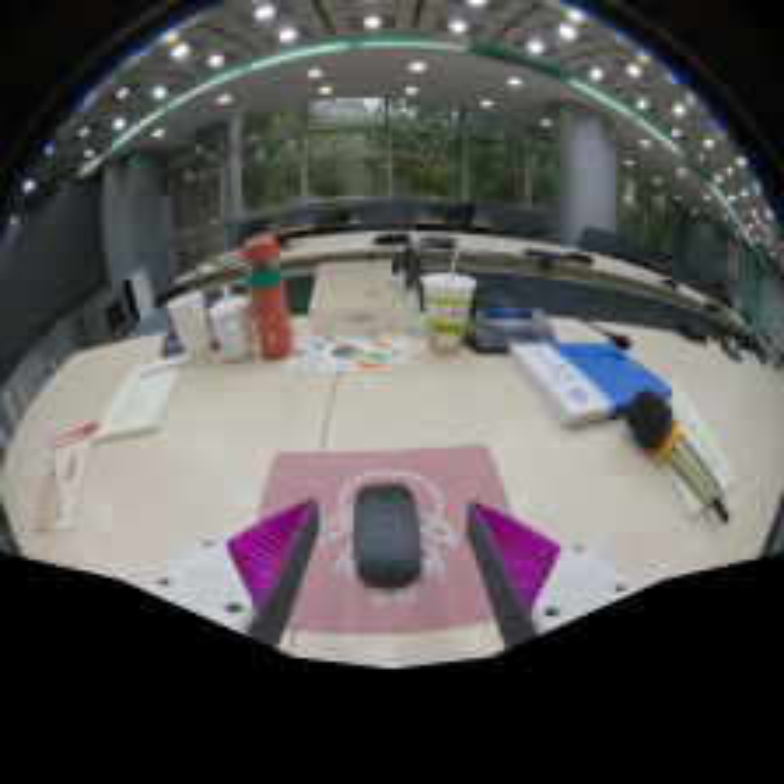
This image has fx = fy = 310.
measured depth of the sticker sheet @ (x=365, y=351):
55.9 centimetres.
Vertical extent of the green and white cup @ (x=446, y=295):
13.5 centimetres.
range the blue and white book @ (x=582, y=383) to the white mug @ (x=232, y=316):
60.4 centimetres.
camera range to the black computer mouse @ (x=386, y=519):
24.1 centimetres.
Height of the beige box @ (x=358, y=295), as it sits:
11.2 centimetres.
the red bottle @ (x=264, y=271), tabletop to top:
21.0 centimetres.
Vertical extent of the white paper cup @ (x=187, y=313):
14.0 centimetres.
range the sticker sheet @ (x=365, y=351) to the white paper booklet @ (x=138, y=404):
45.8 centimetres.
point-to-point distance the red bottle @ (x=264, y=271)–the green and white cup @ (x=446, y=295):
30.3 centimetres.
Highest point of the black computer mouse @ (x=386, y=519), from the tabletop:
3.7 centimetres.
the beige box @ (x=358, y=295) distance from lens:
61.8 centimetres.
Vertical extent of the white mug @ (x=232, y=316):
11.7 centimetres.
